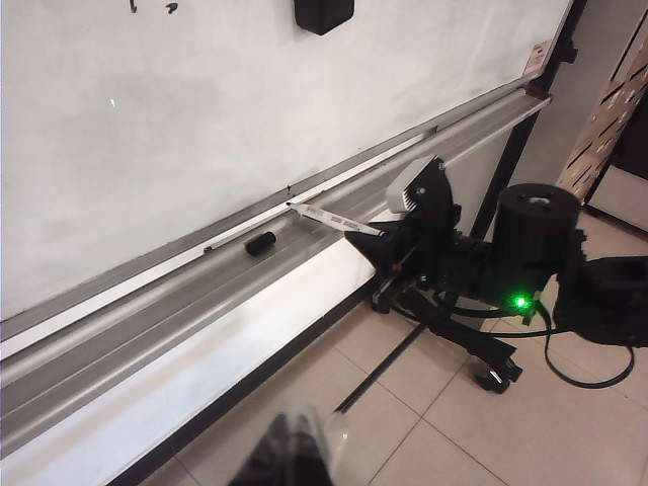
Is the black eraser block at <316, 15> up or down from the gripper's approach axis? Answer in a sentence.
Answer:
For pointing at the black eraser block at <316, 15>, the required vertical shift in the tool frame is up.
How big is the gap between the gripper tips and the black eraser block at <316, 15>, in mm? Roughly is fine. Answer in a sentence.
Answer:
The Euclidean distance from the gripper fingertips to the black eraser block at <316, 15> is 367 millimeters.
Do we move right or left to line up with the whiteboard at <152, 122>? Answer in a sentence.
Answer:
To reach the whiteboard, the hand has to go left.
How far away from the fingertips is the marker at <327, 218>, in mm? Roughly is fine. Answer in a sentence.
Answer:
From the fingertips, the distance to the marker at <327, 218> comes to 431 millimeters.
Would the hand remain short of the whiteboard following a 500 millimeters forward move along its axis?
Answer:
no
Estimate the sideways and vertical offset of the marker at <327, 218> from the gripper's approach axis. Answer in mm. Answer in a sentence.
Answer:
Aligning the claw with the marker at <327, 218> in gripper coordinates takes 1 millimeter left and 147 millimeters down.
